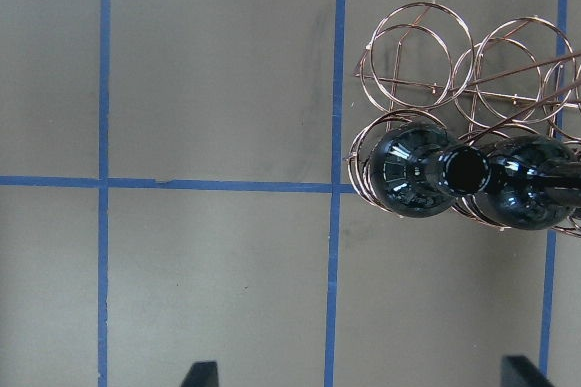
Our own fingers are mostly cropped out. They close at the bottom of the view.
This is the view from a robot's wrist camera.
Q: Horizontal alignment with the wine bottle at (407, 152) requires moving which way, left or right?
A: right
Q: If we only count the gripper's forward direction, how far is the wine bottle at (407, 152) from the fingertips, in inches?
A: 6.9
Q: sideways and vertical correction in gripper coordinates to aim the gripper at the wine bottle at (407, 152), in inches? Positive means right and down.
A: [1.9, -3.0]
